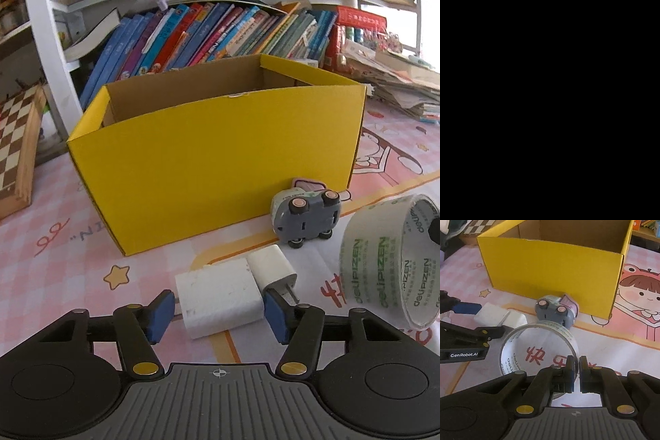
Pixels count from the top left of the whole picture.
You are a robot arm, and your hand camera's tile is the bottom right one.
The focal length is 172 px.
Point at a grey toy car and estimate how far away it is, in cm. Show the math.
Position in the image: (555, 309)
Edge pixels: (536, 302), (577, 315)
Size in pixels = √((577 - 536)² + (315 - 302)²) = 43 px
True size ≈ 6.2 cm
Depth = focal length · true size / size in pixels = 172 · 6.2 / 43 = 24.8 cm
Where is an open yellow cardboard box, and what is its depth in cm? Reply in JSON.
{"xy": [553, 269], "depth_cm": 23.1}
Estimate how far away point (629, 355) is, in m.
0.232
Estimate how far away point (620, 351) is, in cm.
23.6
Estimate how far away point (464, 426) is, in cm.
4.0
